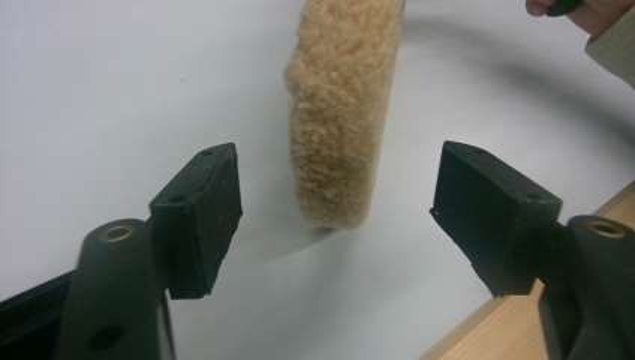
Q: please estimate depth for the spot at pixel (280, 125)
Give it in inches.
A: Estimated at 8.9 in.
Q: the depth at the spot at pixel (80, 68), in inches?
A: Depth: 8.2 in.
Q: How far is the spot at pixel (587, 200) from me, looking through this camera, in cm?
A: I'd say 26.3 cm.
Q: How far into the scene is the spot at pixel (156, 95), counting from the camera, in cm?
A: Depth: 21.2 cm.
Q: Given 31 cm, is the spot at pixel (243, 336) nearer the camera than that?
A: Yes
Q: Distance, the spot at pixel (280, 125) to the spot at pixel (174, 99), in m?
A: 0.071 m
